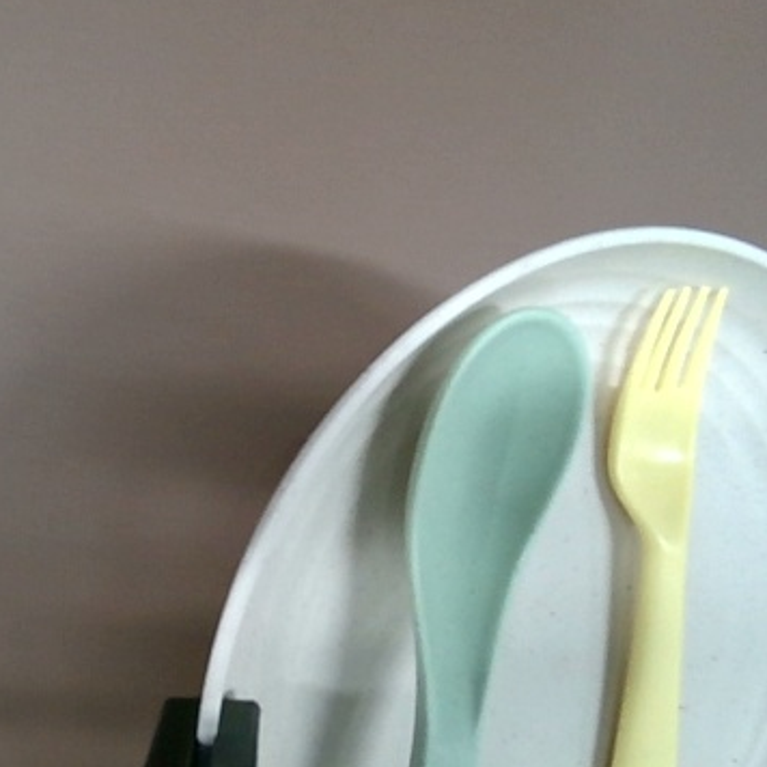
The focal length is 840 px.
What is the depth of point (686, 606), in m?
0.223
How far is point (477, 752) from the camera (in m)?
0.195
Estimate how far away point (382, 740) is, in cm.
19.5
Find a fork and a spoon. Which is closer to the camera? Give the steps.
Fork: pixel (653, 429), depth ≈ 20.1 cm
Spoon: pixel (509, 408), depth ≈ 17.6 cm
Comparison: 17.6 < 20.1
Closer: spoon
